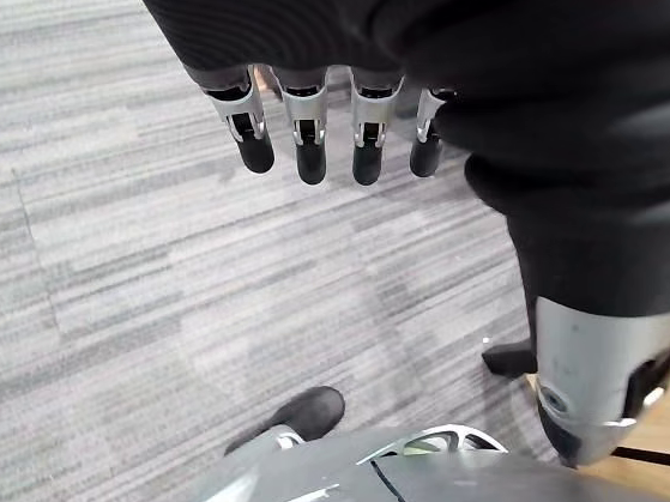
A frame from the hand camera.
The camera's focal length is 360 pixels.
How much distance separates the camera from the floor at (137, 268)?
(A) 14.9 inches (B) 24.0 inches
(B) 24.0 inches
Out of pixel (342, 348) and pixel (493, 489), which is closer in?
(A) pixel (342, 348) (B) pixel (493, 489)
(B) pixel (493, 489)
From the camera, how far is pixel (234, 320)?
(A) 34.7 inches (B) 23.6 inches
(B) 23.6 inches
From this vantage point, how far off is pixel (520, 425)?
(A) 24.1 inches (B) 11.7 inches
(A) 24.1 inches
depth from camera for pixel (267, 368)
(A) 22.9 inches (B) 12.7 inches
(A) 22.9 inches
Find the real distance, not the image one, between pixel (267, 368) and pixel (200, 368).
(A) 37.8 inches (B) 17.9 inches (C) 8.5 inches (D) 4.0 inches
(D) 4.0 inches
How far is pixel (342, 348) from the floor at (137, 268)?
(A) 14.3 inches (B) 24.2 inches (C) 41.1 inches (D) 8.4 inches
(A) 14.3 inches
